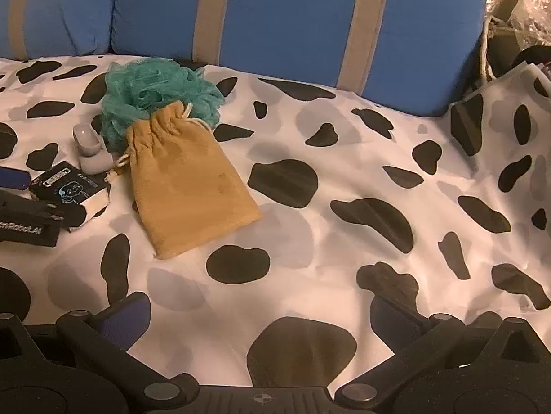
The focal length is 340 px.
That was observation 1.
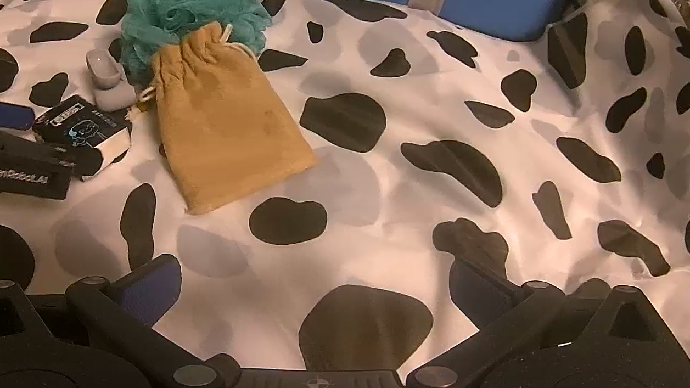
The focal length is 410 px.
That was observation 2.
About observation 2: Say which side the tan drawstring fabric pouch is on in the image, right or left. Left
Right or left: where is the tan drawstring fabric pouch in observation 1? Left
